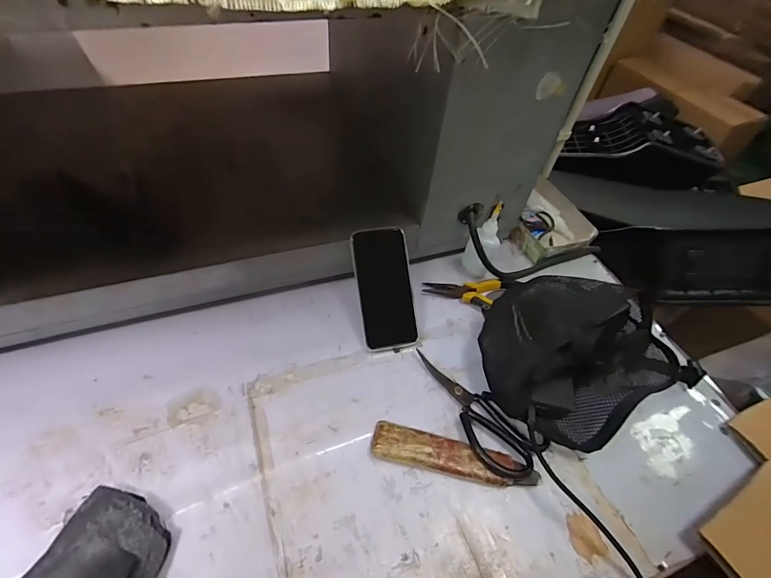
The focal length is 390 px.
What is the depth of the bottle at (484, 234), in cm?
59.0
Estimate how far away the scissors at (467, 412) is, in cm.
48.1
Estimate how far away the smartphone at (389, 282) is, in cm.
54.0
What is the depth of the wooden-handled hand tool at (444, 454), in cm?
44.3
